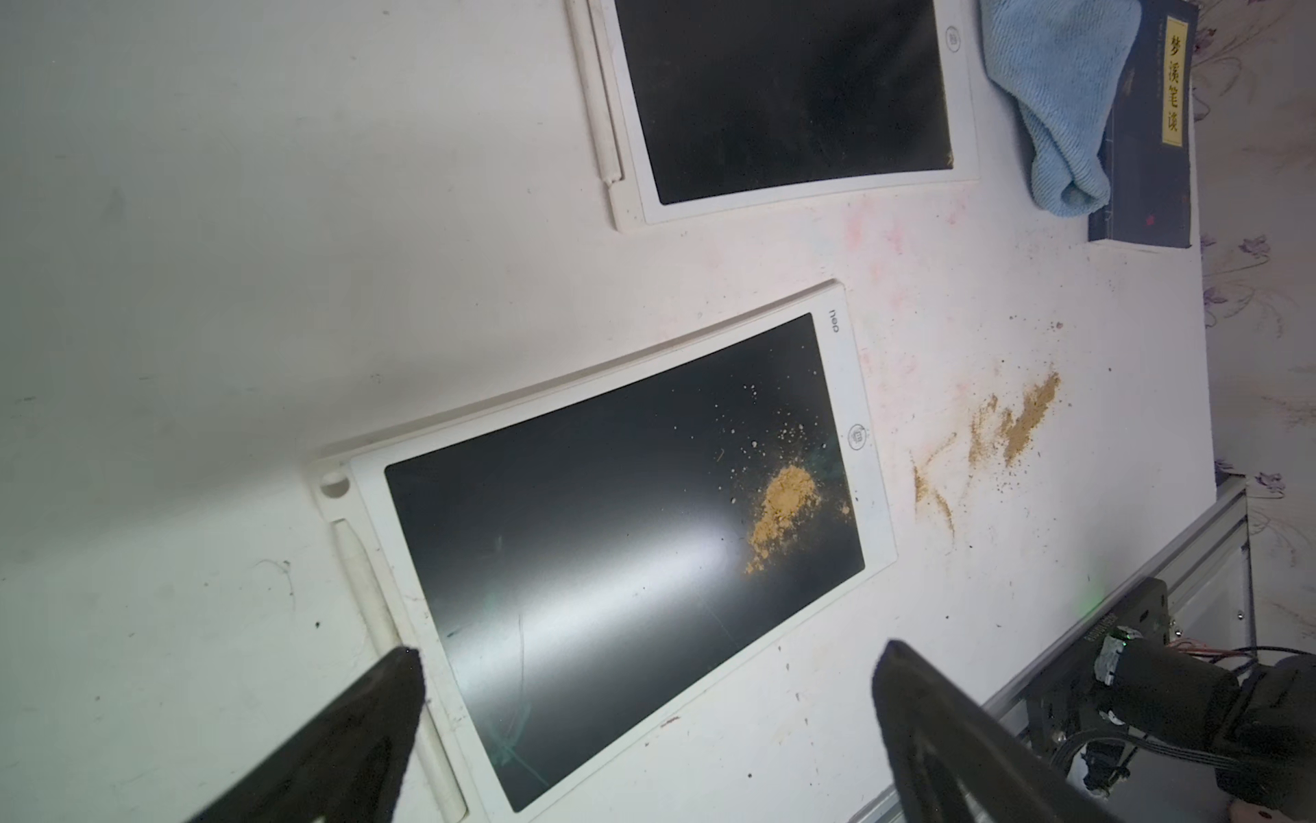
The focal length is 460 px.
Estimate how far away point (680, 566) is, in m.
0.217
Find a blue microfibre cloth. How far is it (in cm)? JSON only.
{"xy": [1057, 46], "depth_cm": 28.2}
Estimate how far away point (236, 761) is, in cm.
15.2
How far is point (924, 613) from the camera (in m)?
0.291
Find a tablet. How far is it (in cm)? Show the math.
Location: (605, 533)
Endpoints: (575, 378), (688, 701)
Apparent span = sqrt((688 - 575)^2 + (701 - 378)^2) = 342 px
Actual span: about 15.4 cm
Depth = focal length * actual span / apparent span = 460 * 15.4 / 342 = 20.7 cm
